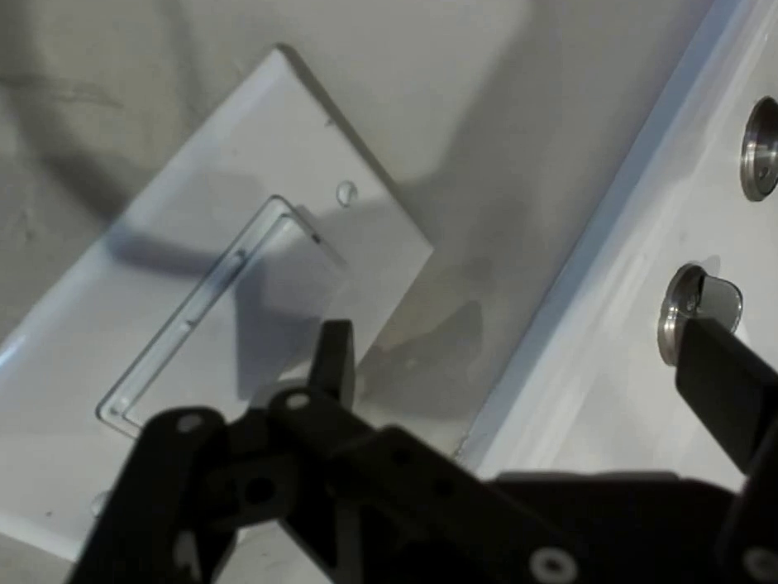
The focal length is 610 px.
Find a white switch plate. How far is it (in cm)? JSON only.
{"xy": [236, 258], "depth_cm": 14.8}
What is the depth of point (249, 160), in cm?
14.8
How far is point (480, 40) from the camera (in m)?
0.204
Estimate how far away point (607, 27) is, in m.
0.253
